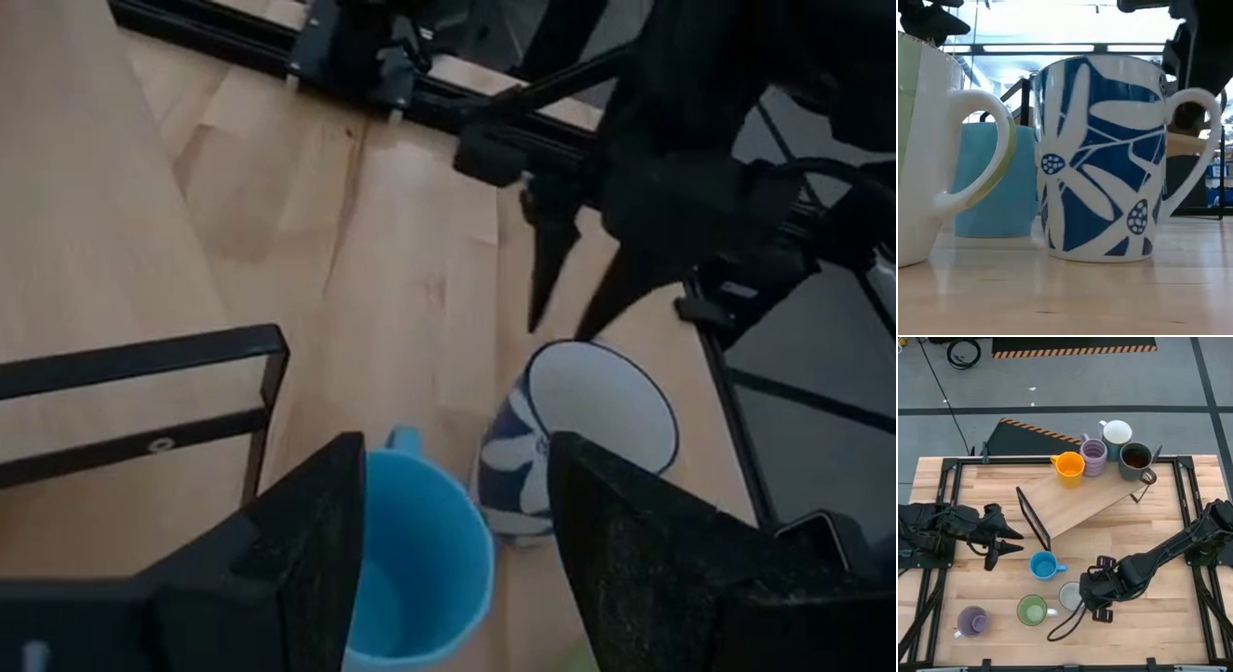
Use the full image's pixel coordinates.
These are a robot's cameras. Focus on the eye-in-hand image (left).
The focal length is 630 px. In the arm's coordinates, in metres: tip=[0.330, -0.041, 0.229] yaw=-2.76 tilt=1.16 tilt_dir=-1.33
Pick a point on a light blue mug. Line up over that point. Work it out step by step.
Light blue mug: at (408, 563)
Going straight down, the gripper lands at: (351, 638)
Offset right in the image ≈ 0.050 m
Offset up in the image ≈ 0.082 m
Image right, in the arm's axes = (cos(yaw), sin(yaw)) = (cos(-2.76), sin(-2.76)) = (-0.928, -0.372)
Image up, in the arm's axes = (-sin(yaw), cos(yaw)) = (0.372, -0.928)
Move = offset right · image right + offset up · image up = 0.050 · (-0.928, -0.372) + 0.082 · (0.372, -0.928) = (-0.016, -0.095) m
New position = tip + move = (0.330, -0.041) + (-0.016, -0.095) = (0.314, -0.136) m
Length of the move = √((-0.016)² + (-0.095)²) = 0.096 m
Lined up before moving (within 0.02 m)? 0.096 ≥ 0.02, so no
